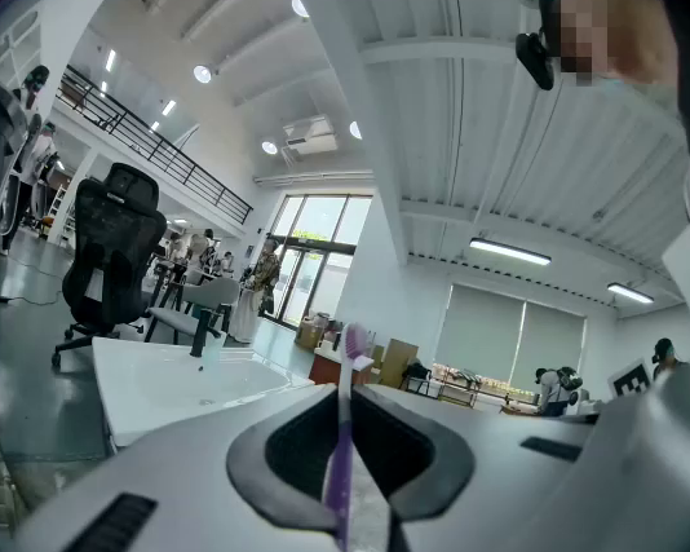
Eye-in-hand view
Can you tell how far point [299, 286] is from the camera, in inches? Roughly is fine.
about 208 in
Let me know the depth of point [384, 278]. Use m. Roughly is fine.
about 4.25 m
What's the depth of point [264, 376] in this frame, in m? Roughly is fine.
about 0.72 m
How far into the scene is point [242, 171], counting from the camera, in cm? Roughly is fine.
about 560 cm
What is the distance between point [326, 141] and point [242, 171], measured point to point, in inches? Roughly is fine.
about 119 in
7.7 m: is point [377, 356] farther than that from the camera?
no
